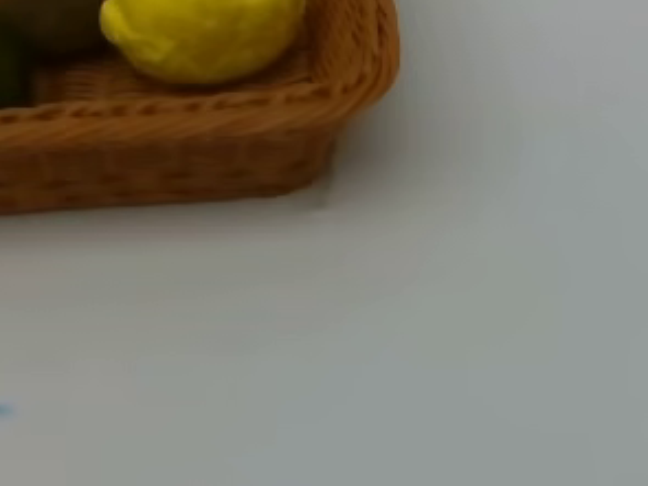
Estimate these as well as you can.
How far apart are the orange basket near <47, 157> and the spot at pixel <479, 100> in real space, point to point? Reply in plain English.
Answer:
Somewhere around 199 mm.
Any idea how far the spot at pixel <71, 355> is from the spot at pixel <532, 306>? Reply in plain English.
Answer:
About 176 mm apart.
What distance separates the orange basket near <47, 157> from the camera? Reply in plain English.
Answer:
About 515 mm from the camera.
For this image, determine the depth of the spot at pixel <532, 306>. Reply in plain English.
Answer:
Close to 507 mm.
